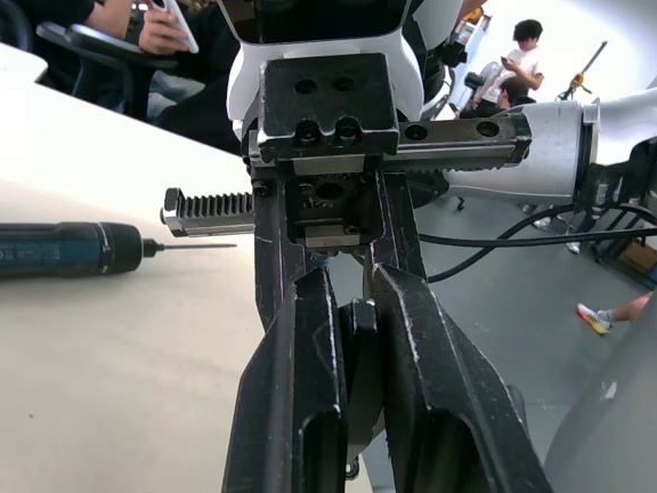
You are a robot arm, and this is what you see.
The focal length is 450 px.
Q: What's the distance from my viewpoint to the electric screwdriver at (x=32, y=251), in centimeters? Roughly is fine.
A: roughly 27 centimeters
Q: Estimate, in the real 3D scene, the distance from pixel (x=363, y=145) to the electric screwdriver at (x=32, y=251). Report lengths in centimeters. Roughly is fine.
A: roughly 25 centimeters
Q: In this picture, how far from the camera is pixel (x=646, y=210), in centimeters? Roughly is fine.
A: roughly 27 centimeters
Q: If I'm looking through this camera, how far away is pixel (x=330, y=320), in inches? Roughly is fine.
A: roughly 3 inches
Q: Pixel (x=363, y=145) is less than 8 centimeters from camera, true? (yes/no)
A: no
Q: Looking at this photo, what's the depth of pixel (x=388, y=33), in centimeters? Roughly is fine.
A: roughly 12 centimeters
